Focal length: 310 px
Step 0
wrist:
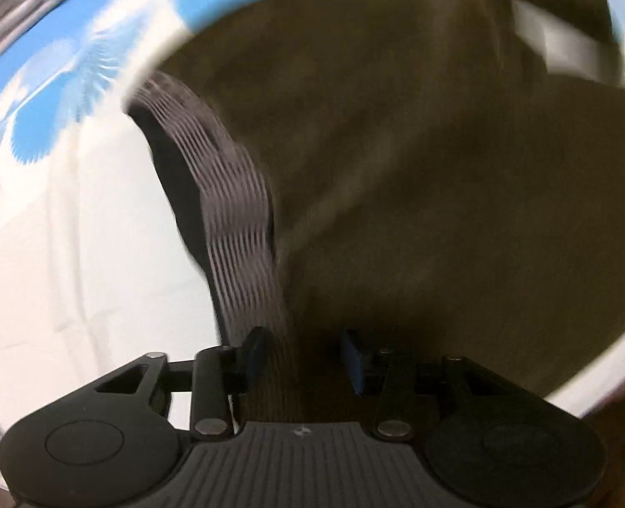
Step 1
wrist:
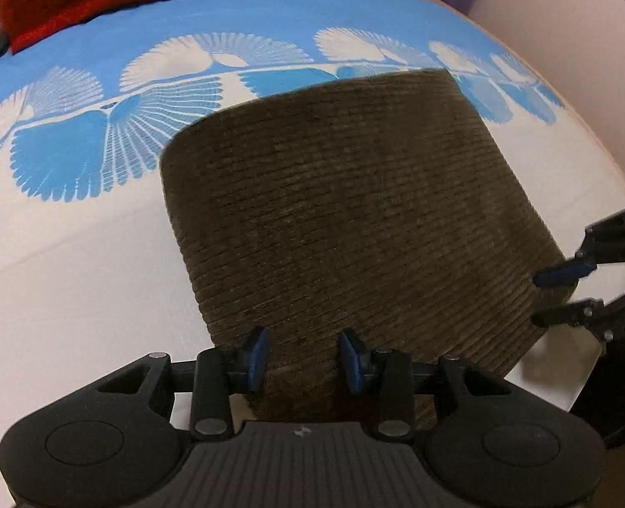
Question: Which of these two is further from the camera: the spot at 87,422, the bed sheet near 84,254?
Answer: the bed sheet near 84,254

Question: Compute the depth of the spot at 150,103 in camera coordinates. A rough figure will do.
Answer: about 28 cm

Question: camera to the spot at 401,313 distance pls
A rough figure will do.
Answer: about 17 cm

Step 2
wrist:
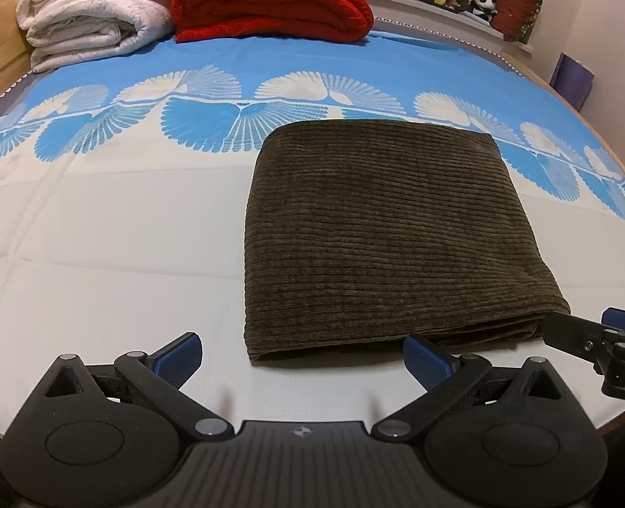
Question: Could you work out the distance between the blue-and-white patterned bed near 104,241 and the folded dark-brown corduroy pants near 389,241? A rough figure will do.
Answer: about 29 cm

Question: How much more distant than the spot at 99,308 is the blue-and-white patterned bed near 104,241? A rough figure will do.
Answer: about 4 cm

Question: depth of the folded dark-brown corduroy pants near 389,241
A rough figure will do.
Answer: about 26 cm

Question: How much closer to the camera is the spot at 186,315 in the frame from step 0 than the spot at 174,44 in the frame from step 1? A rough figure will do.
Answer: 17 cm

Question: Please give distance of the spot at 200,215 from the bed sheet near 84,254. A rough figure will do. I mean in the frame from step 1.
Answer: about 12 cm

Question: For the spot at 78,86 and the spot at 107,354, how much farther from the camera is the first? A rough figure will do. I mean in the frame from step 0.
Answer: about 5 cm

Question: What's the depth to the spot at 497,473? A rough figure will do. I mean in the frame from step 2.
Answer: about 4 cm

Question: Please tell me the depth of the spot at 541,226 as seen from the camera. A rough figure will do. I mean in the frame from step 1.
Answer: about 24 cm

